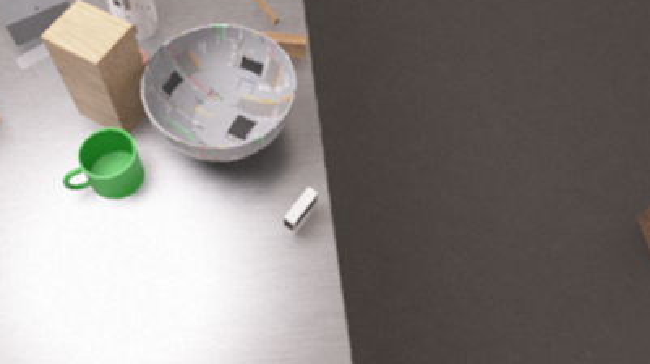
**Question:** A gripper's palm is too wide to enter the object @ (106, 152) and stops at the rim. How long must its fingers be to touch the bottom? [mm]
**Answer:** 57

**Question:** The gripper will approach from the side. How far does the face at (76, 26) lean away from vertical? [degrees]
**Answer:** 90

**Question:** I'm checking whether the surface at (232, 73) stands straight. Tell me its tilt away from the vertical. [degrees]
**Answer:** 48

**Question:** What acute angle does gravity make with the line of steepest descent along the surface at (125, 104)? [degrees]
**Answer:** 0

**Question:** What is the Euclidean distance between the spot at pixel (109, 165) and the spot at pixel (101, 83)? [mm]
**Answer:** 130

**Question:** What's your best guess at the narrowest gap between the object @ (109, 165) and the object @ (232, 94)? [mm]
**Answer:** 31

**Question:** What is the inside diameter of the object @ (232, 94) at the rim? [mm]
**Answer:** 196

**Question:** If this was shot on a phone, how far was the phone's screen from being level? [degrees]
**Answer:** 28

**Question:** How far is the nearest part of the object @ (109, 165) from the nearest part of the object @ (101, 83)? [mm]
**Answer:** 22

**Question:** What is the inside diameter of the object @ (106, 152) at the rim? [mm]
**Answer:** 69

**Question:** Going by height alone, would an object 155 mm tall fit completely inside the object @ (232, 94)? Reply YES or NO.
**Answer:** NO.

